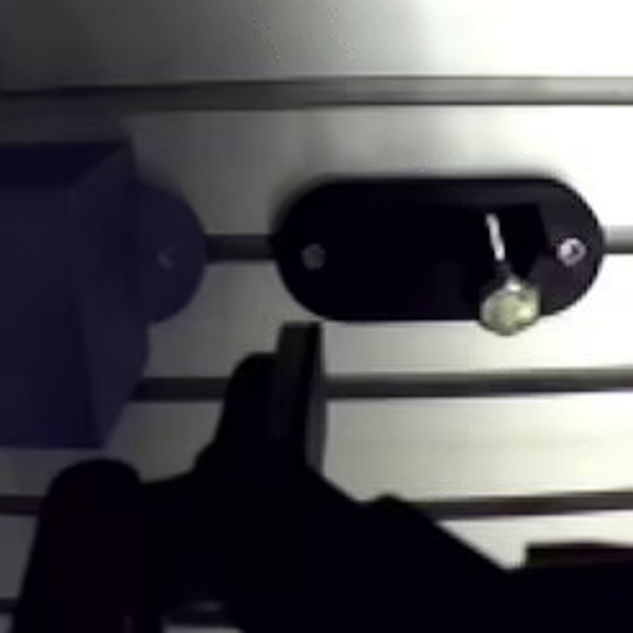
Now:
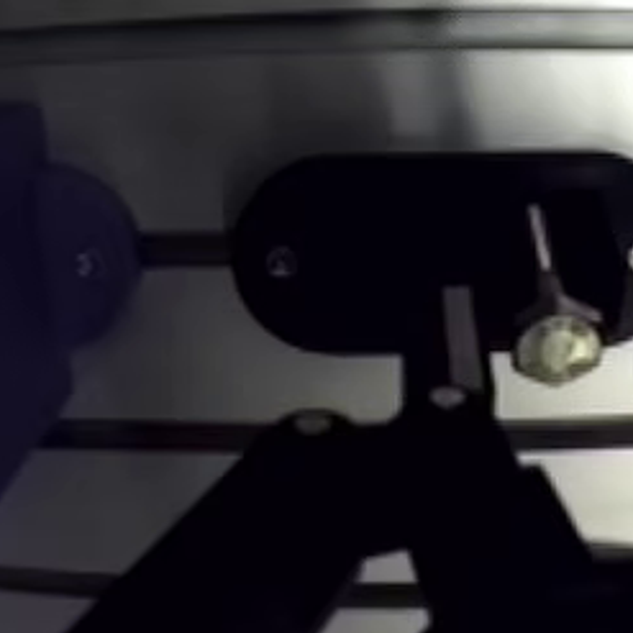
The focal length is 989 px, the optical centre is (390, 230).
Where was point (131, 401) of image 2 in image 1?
[195, 362]
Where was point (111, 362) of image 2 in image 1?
[180, 333]
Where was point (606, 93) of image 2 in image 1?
[543, 135]
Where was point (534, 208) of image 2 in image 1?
[491, 217]
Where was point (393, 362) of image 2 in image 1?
[393, 328]
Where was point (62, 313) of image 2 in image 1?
[149, 295]
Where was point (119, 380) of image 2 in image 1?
[186, 346]
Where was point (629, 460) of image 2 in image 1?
[564, 403]
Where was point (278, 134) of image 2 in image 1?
[309, 165]
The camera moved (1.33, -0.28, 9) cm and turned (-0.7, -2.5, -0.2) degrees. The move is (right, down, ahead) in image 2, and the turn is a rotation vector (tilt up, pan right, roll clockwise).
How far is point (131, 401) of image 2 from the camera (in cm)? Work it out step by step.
Same point in image 1: (195, 362)
Lens distortion: too large to triangulate
Depth ≈ 24.1 cm
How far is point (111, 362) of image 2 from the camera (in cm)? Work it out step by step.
Same point in image 1: (180, 333)
Lens distortion: too large to triangulate
Depth ≈ 23.8 cm
